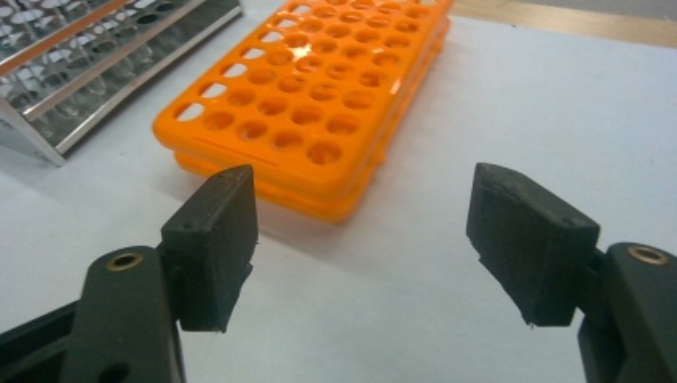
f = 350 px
> What's the range from the camera to the point at [55, 117]? Answer in a sentence.
The distance from the camera to the point at [55, 117] is 24.2 centimetres.
> Need depth of the point at [417, 305] from the camera. Answer in a sentence.
The distance between the camera and the point at [417, 305] comes out to 17.4 centimetres.
> Compared with the point at [265, 230], is the point at [99, 104] farther from the camera?
yes
> What is the depth value of the point at [302, 173]? Answer in a sentence.
From the viewpoint of this photo, the point at [302, 173] is 16.9 centimetres away.
> what is distance of the point at [385, 286] to the camera
Answer in a sentence.
The distance between the lens and the point at [385, 286] is 18.1 centimetres.
